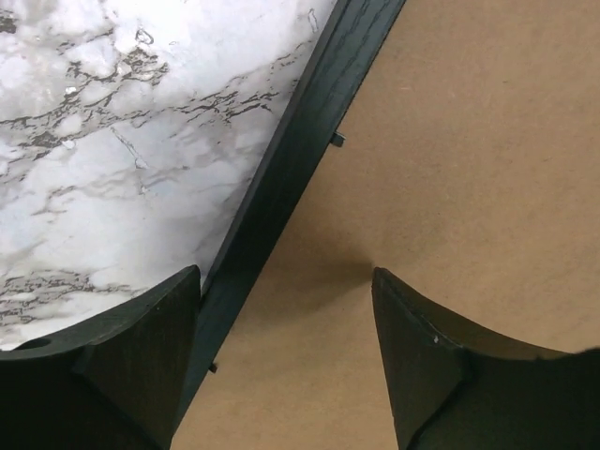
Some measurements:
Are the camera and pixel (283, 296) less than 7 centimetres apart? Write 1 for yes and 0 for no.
0
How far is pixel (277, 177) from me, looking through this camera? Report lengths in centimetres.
12.4 centimetres.
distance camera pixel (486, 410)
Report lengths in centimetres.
6.0 centimetres.
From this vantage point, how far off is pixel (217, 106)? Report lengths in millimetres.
123 millimetres.
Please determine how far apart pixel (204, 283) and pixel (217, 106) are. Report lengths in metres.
0.070 metres.
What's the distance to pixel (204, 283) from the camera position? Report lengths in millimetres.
151 millimetres.
